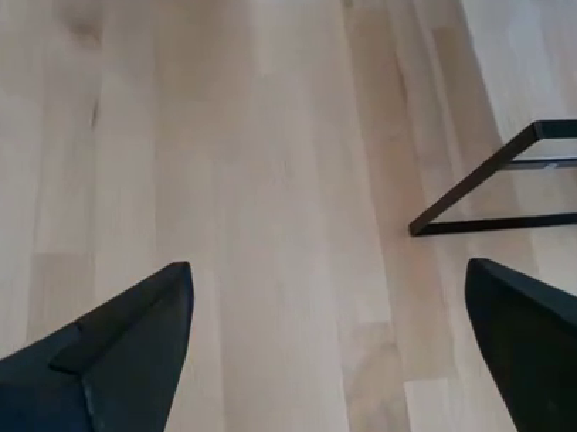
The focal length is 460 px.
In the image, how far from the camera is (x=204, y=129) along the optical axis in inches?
16.12

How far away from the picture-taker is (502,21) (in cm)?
30.2

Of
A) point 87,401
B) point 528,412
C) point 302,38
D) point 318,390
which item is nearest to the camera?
point 87,401

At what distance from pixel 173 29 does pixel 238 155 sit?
5.75 inches

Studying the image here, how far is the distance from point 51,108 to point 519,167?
370mm

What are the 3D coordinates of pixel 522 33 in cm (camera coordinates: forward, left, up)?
(30.1, -15.4, 12.0)

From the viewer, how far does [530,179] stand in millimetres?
442

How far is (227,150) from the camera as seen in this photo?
406mm

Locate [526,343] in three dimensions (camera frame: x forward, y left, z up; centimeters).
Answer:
(8.3, -4.3, -2.3)

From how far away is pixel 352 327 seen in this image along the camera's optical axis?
1.221 ft

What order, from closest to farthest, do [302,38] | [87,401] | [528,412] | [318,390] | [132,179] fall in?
[87,401] < [528,412] < [318,390] < [132,179] < [302,38]

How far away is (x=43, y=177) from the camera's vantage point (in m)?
0.375

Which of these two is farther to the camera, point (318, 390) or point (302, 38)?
point (302, 38)

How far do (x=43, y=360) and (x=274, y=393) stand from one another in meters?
0.309

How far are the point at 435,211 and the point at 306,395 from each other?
0.563 ft

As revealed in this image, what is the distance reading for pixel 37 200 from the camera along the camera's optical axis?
0.369 meters

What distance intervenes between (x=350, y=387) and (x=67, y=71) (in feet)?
1.193

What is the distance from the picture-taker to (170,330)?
88 millimetres

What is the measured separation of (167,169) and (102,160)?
55mm

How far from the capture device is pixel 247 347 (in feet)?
1.168

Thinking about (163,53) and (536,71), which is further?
(163,53)

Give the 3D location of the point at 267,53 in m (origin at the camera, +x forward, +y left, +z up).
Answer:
(0.444, 0.021, 0.158)
